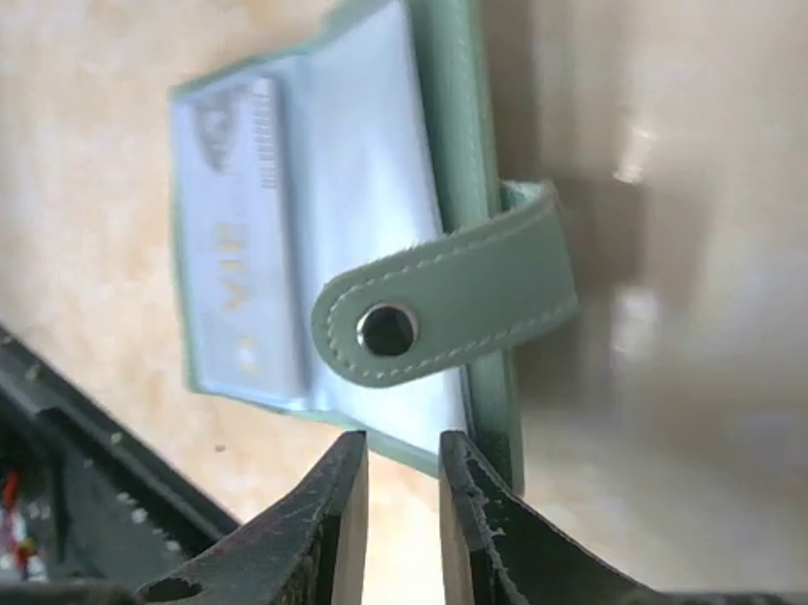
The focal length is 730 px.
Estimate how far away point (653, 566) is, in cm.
14.1
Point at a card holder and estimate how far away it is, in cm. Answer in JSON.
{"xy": [376, 267], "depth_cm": 11.3}
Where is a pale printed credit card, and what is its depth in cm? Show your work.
Position in the image: (240, 318)
Edge pixels: (221, 82), (251, 400)
Apparent size = sqrt((251 - 221)**2 + (400 - 82)**2) = 319 px
Real size ~ 9.1 cm
Distance = focal length * real size / apparent size = 730 * 9.1 / 319 = 20.8 cm
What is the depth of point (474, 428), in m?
0.147
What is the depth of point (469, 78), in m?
0.127
